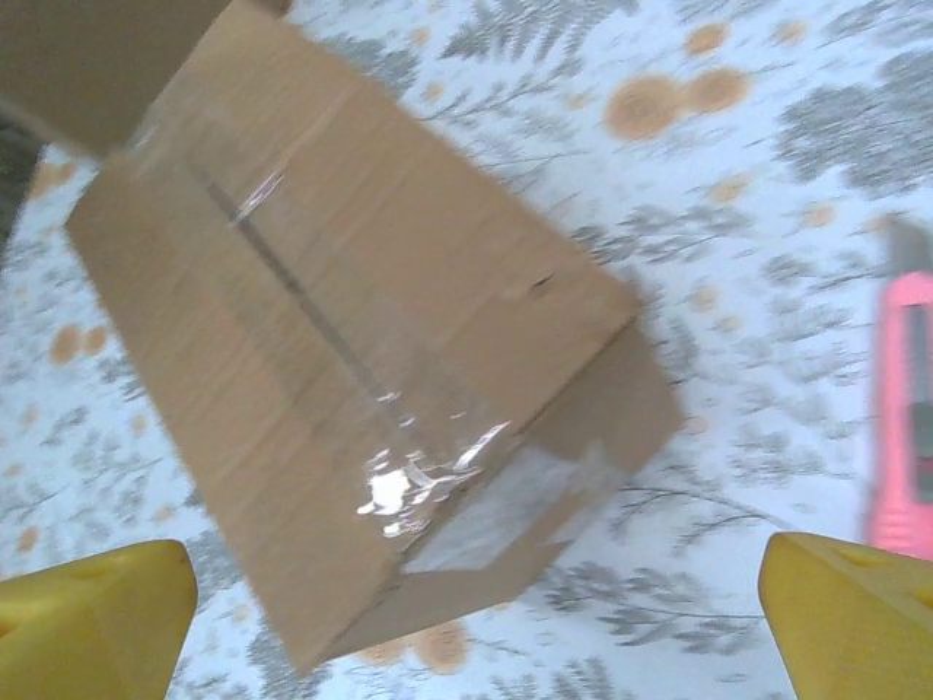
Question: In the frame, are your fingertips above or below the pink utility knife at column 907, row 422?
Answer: below

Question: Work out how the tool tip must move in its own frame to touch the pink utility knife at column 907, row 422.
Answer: right: 0.193 m; down: 0.063 m; forward: 0.141 m

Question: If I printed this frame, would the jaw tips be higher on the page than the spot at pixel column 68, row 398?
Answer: no

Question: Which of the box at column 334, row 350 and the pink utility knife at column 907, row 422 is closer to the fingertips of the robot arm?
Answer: box

